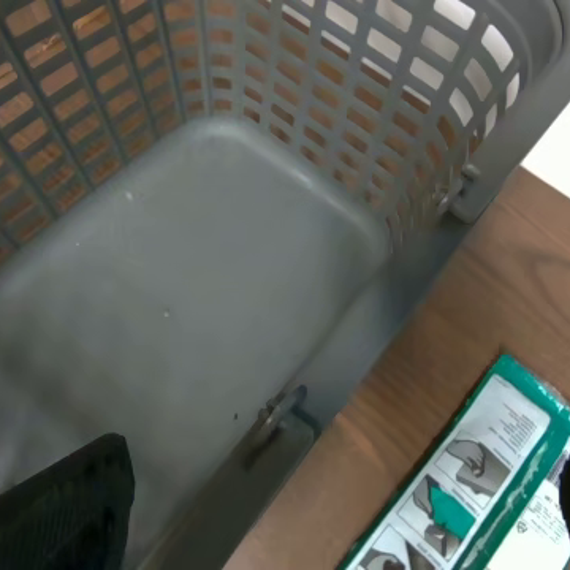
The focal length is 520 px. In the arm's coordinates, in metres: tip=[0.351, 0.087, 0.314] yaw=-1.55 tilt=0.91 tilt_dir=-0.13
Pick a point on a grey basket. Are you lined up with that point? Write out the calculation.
Grey basket: pixel (10, 95)
Where the gripper would land if lowered vertically: (269, 514)
Gap right in the picture ≈ -0.183 m
Gap up in the picture ≈ 0.231 m
Picture right, in the arm's axes = (cos(yaw), sin(yaw)) = (cos(-1.55), sin(-1.55)) = (0.021, -1.000)
Picture up, in the arm's axes = (-sin(yaw), cos(yaw)) = (1.000, 0.021)
Move = gap right × picture right + gap up × picture up = -0.183 × (0.021, -1.000) + 0.231 × (1.000, 0.021) = (0.227, 0.188) m
New position = tip + move = (0.351, 0.087) + (0.227, 0.188) = (0.578, 0.275) m
Length of the move = √(0.227² + 0.188²) = 0.295 m
Lined up (within 0.02 m)? 0.295 ≥ 0.02, so no
